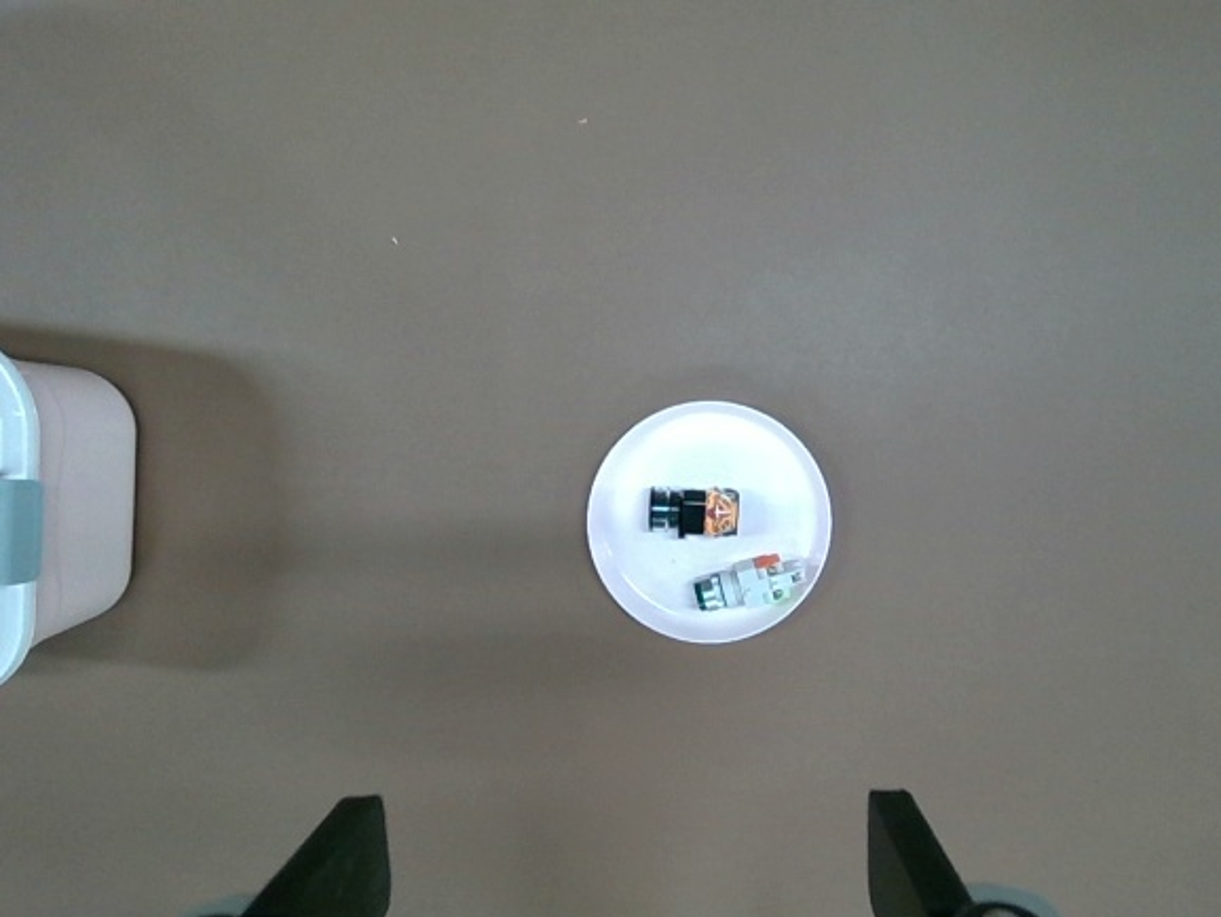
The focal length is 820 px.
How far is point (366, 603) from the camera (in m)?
0.650
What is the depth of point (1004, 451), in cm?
62.4
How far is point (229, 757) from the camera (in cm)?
66.8
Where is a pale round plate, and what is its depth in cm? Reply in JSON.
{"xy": [698, 444], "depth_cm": 62.5}
